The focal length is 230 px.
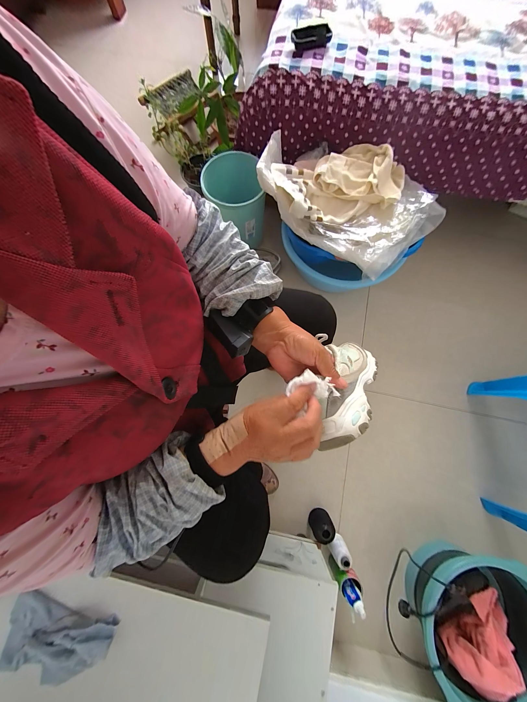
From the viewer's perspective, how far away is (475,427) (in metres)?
0.855

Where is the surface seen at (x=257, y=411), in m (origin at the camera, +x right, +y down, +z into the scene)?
(-0.008, 0.074, 0.281)

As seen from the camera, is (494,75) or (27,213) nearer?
(27,213)

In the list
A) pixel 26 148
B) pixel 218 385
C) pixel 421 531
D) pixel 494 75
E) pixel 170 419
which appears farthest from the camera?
pixel 421 531

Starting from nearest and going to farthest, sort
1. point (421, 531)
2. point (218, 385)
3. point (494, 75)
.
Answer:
point (218, 385)
point (494, 75)
point (421, 531)

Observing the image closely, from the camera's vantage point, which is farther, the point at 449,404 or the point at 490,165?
the point at 449,404

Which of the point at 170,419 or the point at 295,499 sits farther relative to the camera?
the point at 295,499

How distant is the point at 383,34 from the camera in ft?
2.120

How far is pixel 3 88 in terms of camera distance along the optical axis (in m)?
0.113

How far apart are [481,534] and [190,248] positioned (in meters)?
1.253

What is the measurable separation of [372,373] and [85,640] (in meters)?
0.688

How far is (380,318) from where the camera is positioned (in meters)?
0.959

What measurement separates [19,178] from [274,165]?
2.388ft

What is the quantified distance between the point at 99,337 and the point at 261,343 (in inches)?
7.67

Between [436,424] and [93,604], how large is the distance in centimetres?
106.2

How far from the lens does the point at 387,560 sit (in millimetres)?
769

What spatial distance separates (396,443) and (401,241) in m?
0.691

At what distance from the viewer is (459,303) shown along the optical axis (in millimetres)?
1010

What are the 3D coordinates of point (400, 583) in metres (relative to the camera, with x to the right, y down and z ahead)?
(0.423, 0.718, 0.708)

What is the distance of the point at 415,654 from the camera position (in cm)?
60.4

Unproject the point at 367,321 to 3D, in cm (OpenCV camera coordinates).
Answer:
(43.5, -12.3, 96.2)

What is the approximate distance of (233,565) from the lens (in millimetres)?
397

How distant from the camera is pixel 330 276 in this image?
2.652 feet
